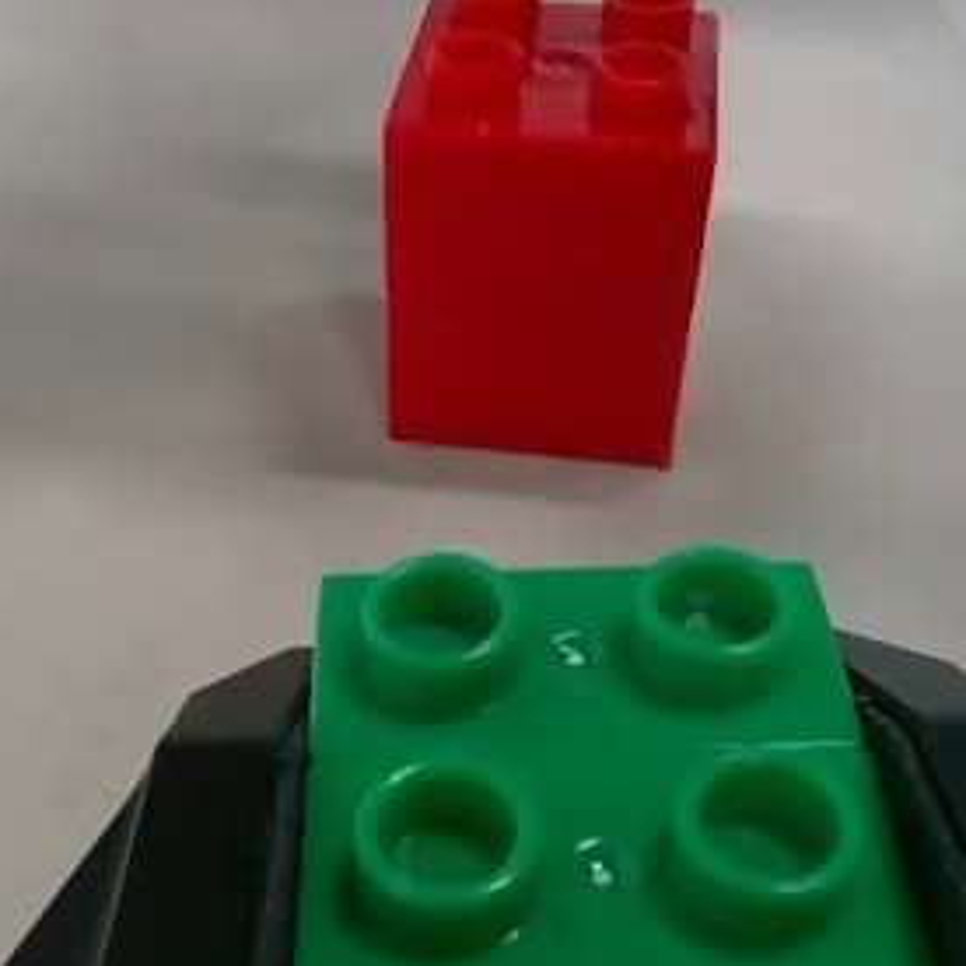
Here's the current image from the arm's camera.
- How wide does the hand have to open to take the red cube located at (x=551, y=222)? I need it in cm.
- 3.1 centimetres.
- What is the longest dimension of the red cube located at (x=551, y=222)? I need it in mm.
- 48 millimetres.
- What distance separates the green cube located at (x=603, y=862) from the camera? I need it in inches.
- 2.8 inches.
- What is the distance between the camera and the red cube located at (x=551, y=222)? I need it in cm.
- 13.2 centimetres.
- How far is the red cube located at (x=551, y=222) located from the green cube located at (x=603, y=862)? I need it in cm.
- 7.9 centimetres.
